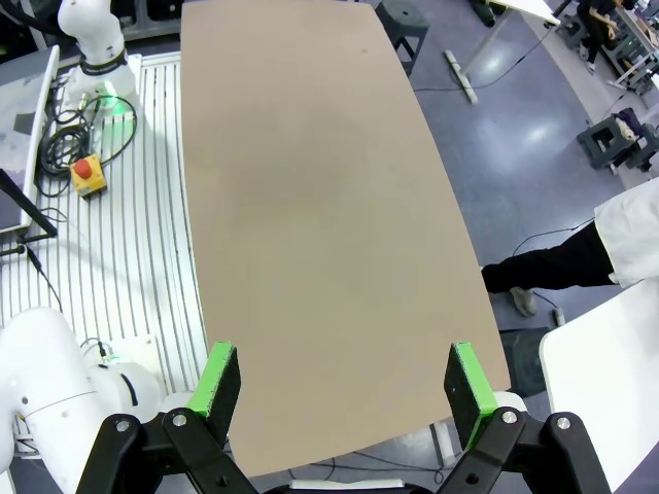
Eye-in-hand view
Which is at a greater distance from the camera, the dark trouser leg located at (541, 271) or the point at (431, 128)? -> the point at (431, 128)
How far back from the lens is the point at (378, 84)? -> 90 cm
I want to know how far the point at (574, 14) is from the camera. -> 321 cm
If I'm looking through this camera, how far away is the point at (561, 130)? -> 255 cm
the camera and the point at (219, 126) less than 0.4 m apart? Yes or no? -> no
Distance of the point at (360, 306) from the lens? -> 71 cm
